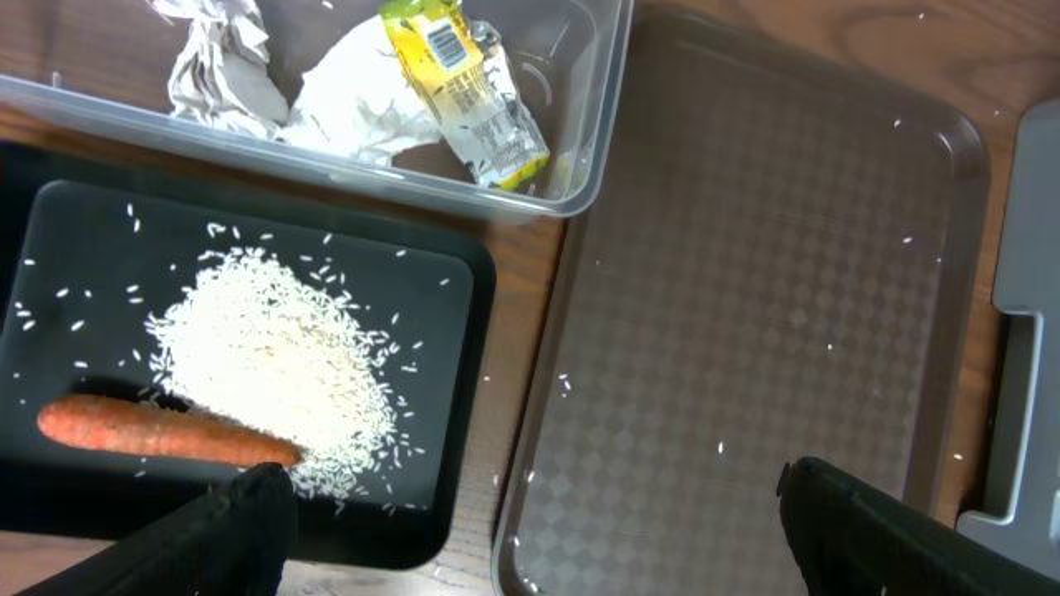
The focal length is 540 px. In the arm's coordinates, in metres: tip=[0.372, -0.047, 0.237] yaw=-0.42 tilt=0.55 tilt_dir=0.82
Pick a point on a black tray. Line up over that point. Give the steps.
Black tray: pixel (75, 494)
Spot straight below the gripper: (456, 374)
Offset right in the image ≈ -0.209 m
Offset up in the image ≈ -0.064 m
Image right, in the arm's axes = (cos(yaw), sin(yaw)) = (cos(-0.42), sin(-0.42)) = (0.913, -0.408)
Image up, in the arm's axes = (-sin(yaw), cos(yaw)) = (0.408, 0.913)
Move = offset right * image right + offset up * image up = -0.209 * (0.913, -0.408) + (-0.064) * (0.408, 0.913) = (-0.217, 0.027) m
Goal = tip + move = (0.372, -0.047) + (-0.217, 0.027) = (0.155, -0.020) m
Distance to move = sqrt((-0.217)^2 + 0.027^2) = 0.219 m
Already lined up (within 0.02 m)? 0.219 >= 0.02, so no
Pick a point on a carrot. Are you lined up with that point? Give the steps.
Carrot: pixel (86, 421)
Spot straight below the gripper: (456, 374)
Offset right in the image ≈ -0.194 m
Offset up in the image ≈ -0.021 m
Image right, in the arm's axes = (cos(yaw), sin(yaw)) = (cos(-0.42), sin(-0.42)) = (0.913, -0.408)
Image up, in the arm's axes = (-sin(yaw), cos(yaw)) = (0.408, 0.913)
Move = offset right * image right + offset up * image up = -0.194 * (0.913, -0.408) + (-0.021) * (0.408, 0.913) = (-0.186, 0.060) m
Goal = tip + move = (0.372, -0.047) + (-0.186, 0.060) = (0.186, 0.013) m
Distance to move = sqrt((-0.186)^2 + 0.060^2) = 0.195 m
Lined up (within 0.02 m)? 0.195 >= 0.02, so no
